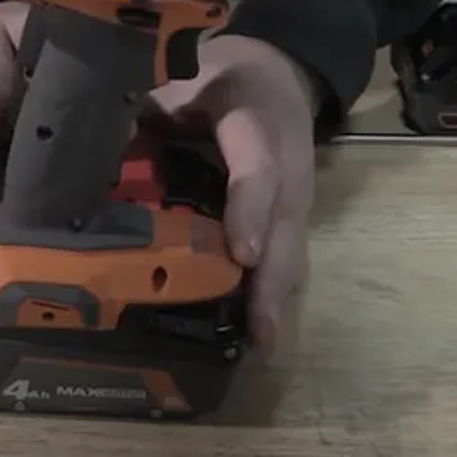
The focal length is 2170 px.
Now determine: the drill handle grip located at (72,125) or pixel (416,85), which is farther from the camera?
pixel (416,85)
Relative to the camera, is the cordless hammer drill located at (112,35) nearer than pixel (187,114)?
yes
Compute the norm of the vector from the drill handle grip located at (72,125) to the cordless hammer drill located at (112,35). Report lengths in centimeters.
approx. 4.0 cm
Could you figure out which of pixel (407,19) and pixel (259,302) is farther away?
pixel (407,19)
